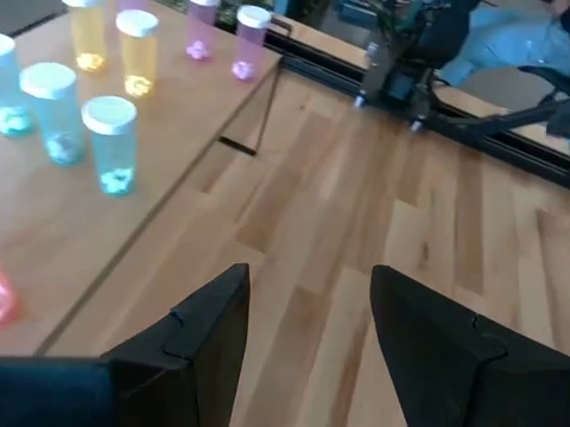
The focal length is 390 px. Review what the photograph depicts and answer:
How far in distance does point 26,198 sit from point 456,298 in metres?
0.434

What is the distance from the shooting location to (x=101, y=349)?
324mm

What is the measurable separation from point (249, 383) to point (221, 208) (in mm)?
197

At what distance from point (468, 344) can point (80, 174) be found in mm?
255

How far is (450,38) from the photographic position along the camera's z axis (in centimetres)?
55.2

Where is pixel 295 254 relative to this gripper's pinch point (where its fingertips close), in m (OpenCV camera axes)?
(0.002, 0.026, 0.324)

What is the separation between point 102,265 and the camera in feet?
0.711

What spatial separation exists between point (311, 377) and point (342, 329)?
0.061 metres

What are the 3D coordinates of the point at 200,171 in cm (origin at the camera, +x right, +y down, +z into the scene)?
(-10.5, -5.2, 47.5)

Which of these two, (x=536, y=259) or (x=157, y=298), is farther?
(x=536, y=259)

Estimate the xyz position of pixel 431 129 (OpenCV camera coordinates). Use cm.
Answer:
(25.1, -14.3, 65.9)

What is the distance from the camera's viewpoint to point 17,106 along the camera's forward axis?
0.250m

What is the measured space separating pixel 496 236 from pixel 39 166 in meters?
0.542

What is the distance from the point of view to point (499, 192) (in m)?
0.599

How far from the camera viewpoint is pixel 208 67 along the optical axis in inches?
14.32

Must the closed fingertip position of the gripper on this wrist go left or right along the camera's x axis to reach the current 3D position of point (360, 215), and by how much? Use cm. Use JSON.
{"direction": "right", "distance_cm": 8.7}

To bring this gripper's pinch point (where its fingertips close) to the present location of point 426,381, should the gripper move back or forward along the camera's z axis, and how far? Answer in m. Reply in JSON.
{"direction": "back", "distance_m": 0.035}

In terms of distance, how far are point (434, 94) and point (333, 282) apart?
0.442 m

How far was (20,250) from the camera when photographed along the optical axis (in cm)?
21.0

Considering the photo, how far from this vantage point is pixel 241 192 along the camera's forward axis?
47.1 centimetres

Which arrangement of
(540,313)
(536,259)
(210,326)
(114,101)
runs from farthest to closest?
1. (536,259)
2. (540,313)
3. (114,101)
4. (210,326)

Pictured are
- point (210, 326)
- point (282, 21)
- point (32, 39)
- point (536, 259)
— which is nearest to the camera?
point (210, 326)

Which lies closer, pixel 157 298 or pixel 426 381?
pixel 426 381

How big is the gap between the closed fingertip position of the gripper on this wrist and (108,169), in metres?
0.176

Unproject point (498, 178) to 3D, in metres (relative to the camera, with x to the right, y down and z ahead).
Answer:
(0.345, -0.056, 0.621)

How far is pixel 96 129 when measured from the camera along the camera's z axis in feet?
0.676

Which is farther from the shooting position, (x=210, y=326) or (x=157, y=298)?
(x=157, y=298)
